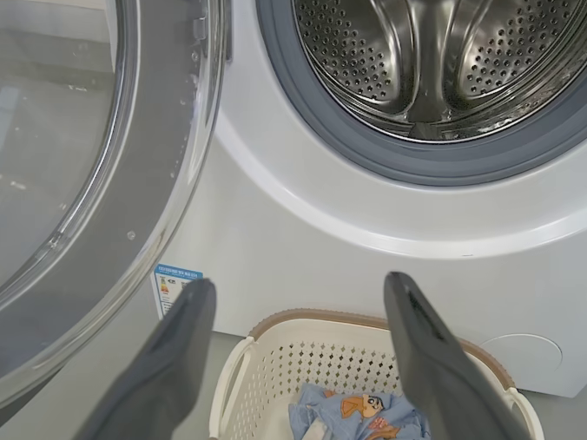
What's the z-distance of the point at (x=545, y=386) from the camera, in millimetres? Estimated at 534 millimetres.
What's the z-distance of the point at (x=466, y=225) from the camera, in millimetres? Estimated at 424 millimetres.
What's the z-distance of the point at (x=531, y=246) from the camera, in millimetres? Estimated at 406 millimetres.
